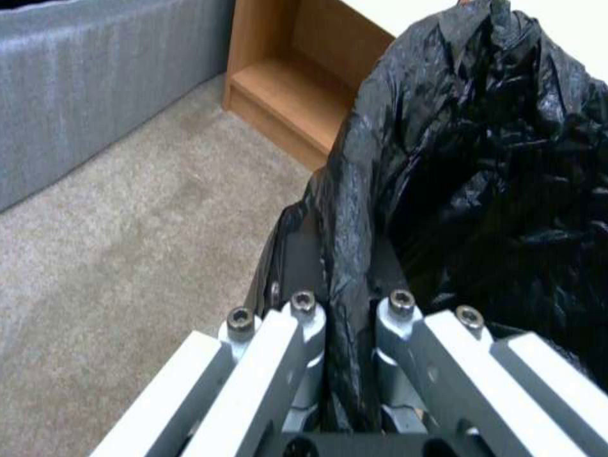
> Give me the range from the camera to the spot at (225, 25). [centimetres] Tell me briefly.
The range from the camera to the spot at (225, 25) is 72.7 centimetres.
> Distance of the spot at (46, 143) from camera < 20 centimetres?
No
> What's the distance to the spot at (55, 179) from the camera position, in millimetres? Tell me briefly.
From where the picture was taken, the spot at (55, 179) is about 469 millimetres away.
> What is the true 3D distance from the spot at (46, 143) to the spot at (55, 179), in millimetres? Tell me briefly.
The estimated distance from the spot at (55, 179) to the spot at (46, 143) is 53 millimetres.
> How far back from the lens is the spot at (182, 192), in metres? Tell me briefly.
Along the camera's viewing axis, the spot at (182, 192) is 0.557 metres out.
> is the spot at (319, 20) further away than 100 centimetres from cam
No
